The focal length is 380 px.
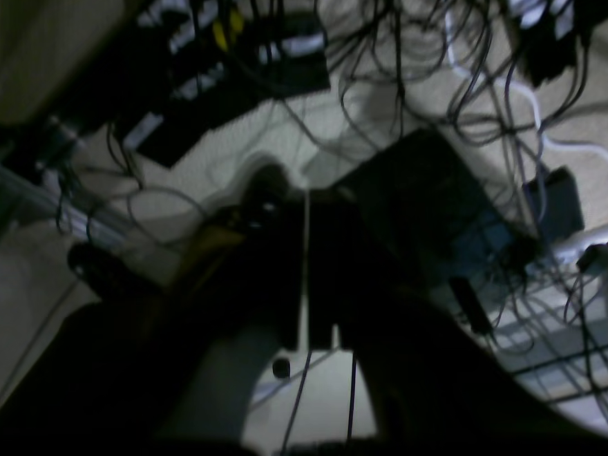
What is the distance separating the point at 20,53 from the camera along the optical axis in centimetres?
22.2

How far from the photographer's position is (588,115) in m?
0.238

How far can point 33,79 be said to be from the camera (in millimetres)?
231

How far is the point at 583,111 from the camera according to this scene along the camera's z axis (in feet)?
0.773

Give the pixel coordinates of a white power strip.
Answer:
[590, 239]

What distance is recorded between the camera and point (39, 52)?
22.2cm

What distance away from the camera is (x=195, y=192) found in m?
0.284

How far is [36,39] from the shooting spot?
0.714ft

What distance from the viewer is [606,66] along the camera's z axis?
217mm

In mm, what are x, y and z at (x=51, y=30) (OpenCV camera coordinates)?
(-139, -109, 214)
